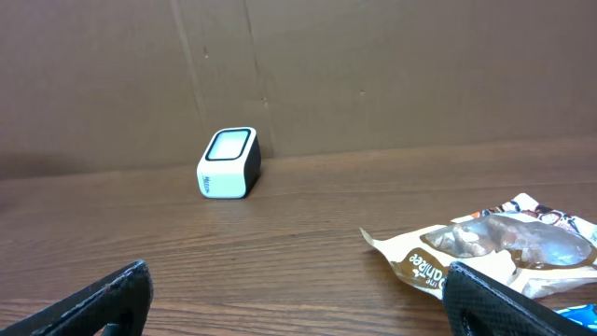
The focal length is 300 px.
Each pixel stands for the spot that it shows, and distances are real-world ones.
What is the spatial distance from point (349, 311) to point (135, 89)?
2.030 feet

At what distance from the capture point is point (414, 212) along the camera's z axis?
1.351 ft

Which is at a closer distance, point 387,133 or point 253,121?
point 387,133

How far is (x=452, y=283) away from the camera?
90mm

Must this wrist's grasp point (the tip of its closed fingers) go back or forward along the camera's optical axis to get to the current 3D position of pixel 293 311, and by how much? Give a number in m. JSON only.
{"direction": "forward", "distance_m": 0.205}

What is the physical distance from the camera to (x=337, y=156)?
61.5 centimetres

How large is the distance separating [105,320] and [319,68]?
1.802ft

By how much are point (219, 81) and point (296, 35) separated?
17.9 cm

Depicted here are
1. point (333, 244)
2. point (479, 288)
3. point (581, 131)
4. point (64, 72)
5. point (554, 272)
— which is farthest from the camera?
point (64, 72)

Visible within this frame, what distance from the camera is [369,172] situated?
53.3cm

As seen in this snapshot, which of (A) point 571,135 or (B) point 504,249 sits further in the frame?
(A) point 571,135

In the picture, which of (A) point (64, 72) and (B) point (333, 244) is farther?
(A) point (64, 72)

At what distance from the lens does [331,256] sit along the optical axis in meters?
0.362

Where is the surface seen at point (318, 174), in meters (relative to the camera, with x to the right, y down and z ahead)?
(0.042, 0.014, 0.559)

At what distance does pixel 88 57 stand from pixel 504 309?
798 mm

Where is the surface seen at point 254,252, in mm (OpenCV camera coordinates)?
(-53, 110, 389)

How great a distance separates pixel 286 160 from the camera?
0.636m

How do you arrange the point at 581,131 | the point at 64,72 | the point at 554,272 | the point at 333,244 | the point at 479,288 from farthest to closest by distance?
the point at 64,72, the point at 581,131, the point at 333,244, the point at 554,272, the point at 479,288

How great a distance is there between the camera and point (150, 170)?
70.8cm

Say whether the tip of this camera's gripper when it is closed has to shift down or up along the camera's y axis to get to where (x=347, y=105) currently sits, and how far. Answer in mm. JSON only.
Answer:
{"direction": "up", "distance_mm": 153}

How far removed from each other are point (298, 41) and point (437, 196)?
35.9 centimetres

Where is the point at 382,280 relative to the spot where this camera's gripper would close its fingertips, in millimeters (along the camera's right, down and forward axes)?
(92, 85, 223)

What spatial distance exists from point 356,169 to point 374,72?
18.1cm

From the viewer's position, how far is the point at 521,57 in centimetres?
50.3

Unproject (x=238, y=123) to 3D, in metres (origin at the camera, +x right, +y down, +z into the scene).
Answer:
(-0.122, -0.091, 0.644)

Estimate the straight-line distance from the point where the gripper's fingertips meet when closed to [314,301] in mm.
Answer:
236

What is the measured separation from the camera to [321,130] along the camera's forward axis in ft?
2.030
